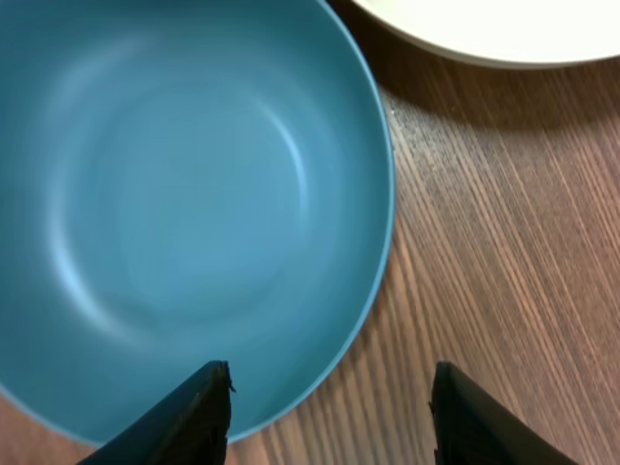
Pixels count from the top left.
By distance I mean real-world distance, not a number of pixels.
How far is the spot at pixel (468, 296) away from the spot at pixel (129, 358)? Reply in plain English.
That's roughly 160 millimetres.

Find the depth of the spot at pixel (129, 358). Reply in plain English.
204 millimetres, roughly.

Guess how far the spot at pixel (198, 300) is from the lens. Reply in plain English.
I'd say 207 millimetres.

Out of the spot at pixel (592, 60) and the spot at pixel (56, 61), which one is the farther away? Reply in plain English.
The spot at pixel (56, 61).

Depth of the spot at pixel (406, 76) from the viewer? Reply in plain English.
Maybe 185 millimetres.

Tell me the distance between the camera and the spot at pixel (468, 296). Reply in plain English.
It's 179 millimetres away.

